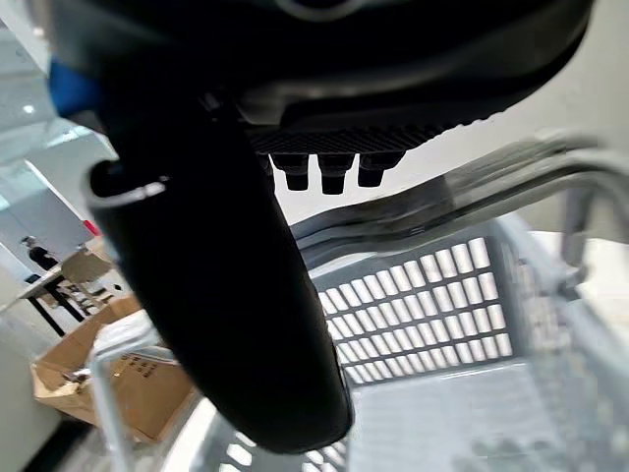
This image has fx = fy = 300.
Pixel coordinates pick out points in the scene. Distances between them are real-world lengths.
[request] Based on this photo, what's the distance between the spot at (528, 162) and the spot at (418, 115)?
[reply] ~3 inches
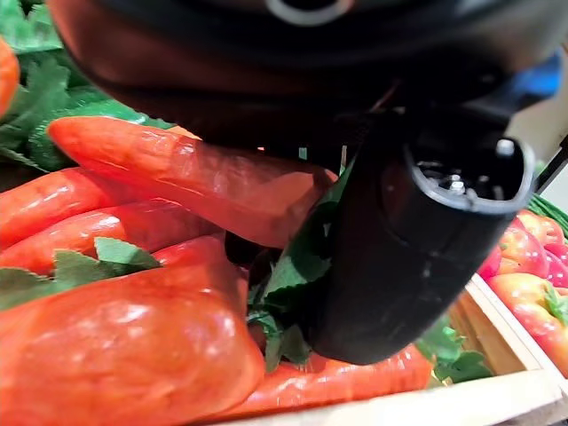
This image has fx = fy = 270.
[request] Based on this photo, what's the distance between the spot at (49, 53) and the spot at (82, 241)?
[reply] ~4 inches
